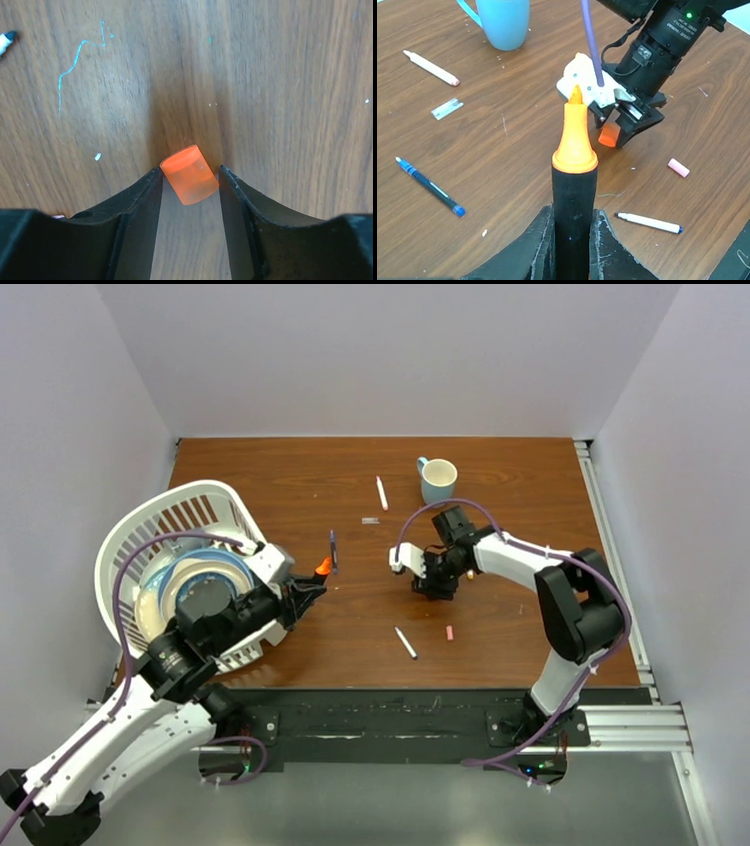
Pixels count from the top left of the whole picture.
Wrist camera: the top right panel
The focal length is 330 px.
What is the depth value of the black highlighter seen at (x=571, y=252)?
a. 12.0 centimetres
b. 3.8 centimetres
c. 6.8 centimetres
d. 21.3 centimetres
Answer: a
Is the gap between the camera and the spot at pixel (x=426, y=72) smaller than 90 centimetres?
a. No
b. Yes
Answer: b
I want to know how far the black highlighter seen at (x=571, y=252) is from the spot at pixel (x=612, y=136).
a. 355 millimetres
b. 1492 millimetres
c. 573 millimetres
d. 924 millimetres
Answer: a
